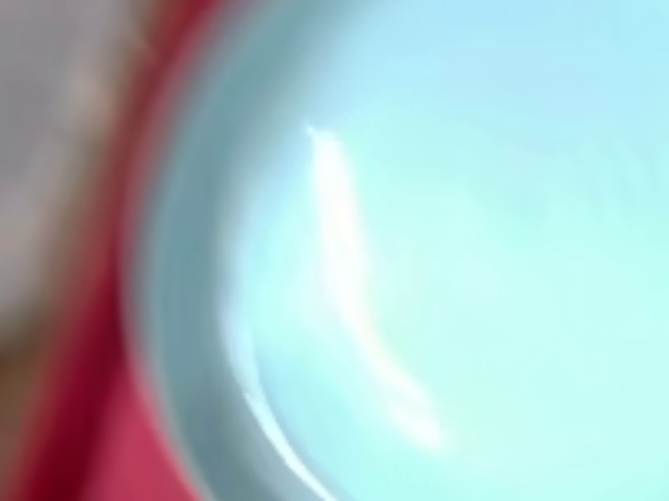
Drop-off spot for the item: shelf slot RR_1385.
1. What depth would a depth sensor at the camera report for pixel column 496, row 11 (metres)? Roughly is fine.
I'd estimate 0.26 meters.
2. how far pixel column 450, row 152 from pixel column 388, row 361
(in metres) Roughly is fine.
I'd say 0.05 meters.
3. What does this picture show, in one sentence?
A blurry close-up shows part of a glossy, pale aqua dish with a curved rim, with something red beside and beneath it.
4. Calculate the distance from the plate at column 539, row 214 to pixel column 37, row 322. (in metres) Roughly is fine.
Somewhere around 0.15 meters.
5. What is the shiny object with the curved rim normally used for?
It looks like something normally used for holding or serving food.
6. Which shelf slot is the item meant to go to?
Slot RR_1385
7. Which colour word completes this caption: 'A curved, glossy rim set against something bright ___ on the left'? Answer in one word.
Red
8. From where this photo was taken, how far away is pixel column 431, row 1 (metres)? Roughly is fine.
0.27 meters.
